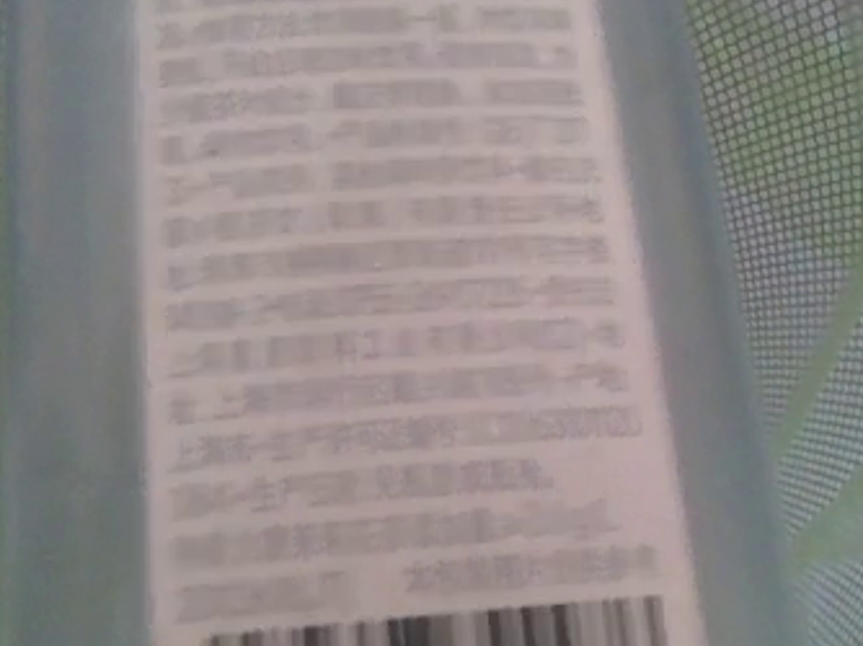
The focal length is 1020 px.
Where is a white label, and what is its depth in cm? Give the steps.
Position in the image: (425, 595)
Edges: (142, 360), (653, 330)
Apparent span = √((653 − 142)² + (360 − 330)²) = 512 px
True span ≈ 3.4 cm
Distance from the camera = focal length × true span / apparent span = 1020 × 3.4 / 512 = 6.8 cm
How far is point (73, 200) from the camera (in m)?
0.069
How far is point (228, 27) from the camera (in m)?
0.072
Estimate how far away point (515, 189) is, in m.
0.071
